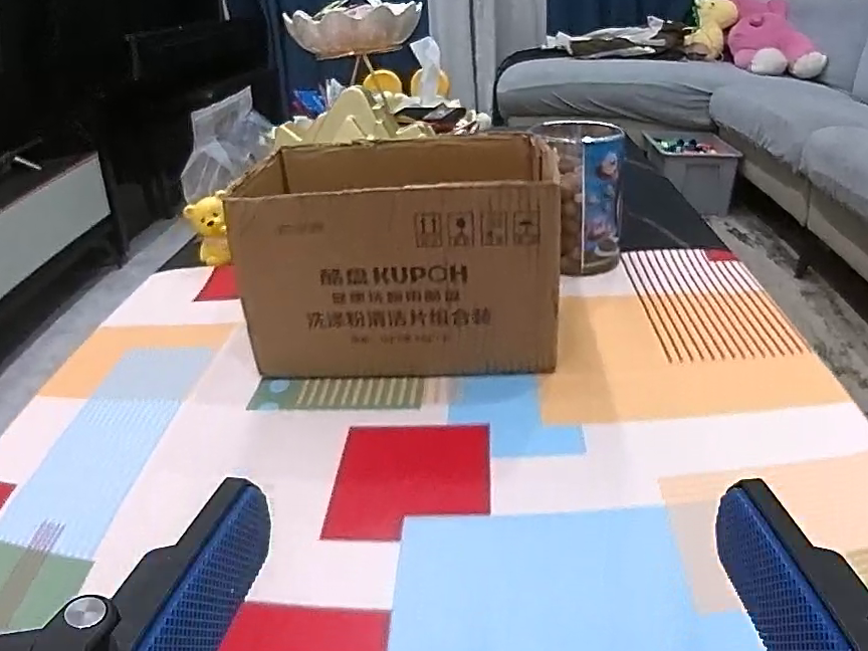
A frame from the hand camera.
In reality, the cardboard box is 228 mm wide.
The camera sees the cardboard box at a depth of 413 mm.
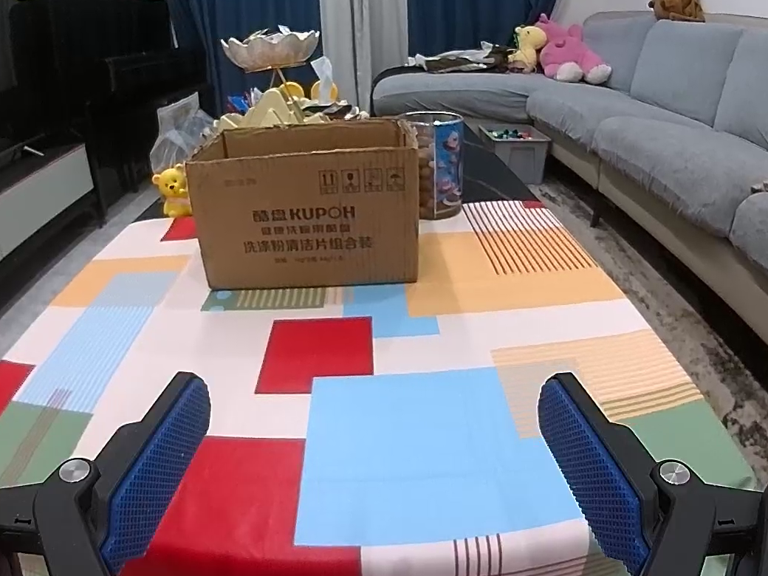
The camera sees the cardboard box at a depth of 443 mm.
